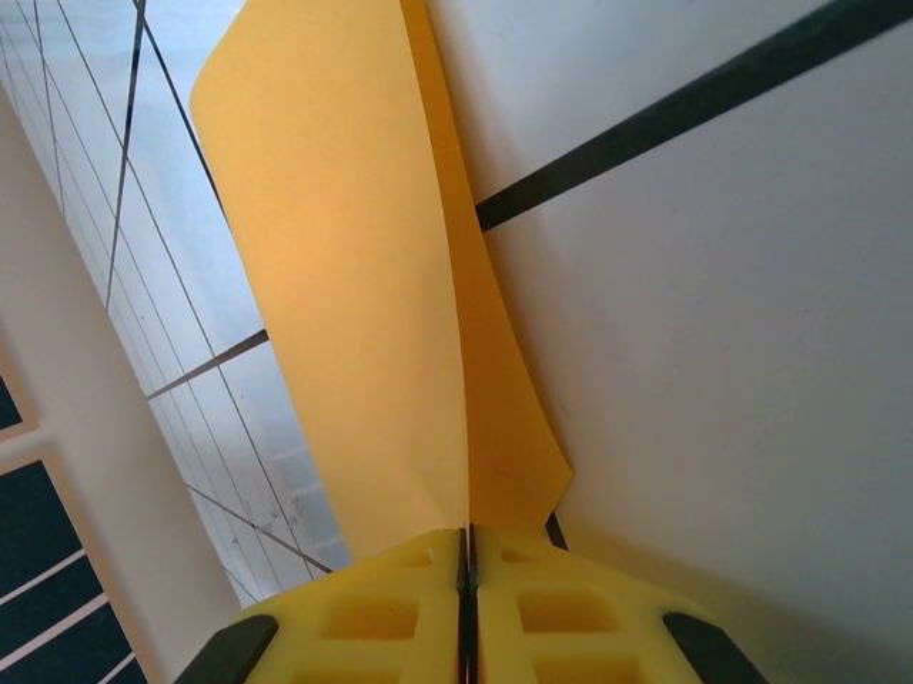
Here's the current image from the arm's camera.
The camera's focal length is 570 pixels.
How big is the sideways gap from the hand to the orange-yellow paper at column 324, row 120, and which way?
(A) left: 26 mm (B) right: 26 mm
A

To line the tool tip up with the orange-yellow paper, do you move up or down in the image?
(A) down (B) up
B

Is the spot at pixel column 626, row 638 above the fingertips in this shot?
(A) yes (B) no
B

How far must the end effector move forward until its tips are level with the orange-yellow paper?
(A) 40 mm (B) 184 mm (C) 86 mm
A

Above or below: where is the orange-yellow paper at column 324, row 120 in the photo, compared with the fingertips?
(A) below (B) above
B

